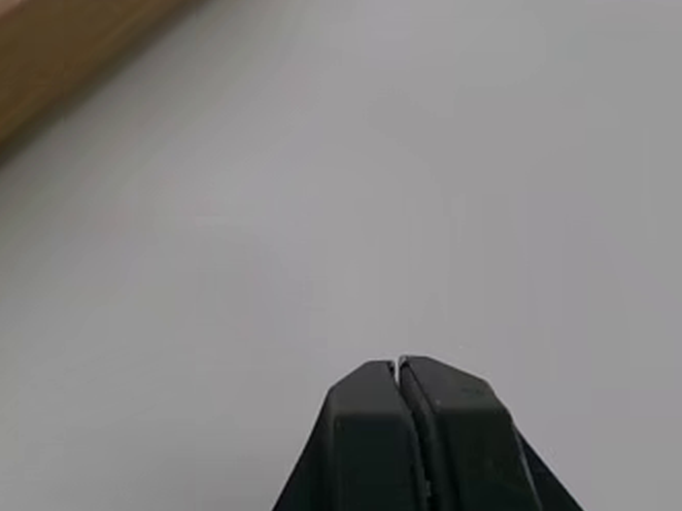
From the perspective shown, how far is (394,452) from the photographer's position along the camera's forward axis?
69 millimetres

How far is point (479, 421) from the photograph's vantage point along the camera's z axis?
7.2 centimetres

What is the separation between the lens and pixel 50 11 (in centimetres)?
14.3

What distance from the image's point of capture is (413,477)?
0.220 ft

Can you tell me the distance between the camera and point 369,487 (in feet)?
0.215

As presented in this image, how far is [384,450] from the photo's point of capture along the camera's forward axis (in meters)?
0.070

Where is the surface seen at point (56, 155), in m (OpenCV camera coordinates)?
(-0.053, -0.019, 0.153)

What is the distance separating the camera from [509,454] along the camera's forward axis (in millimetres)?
68

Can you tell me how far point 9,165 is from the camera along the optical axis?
0.150 m

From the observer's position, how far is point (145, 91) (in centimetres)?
16.6

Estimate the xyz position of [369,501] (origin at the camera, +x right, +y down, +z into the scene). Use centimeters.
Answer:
(0.2, 2.0, 6.4)
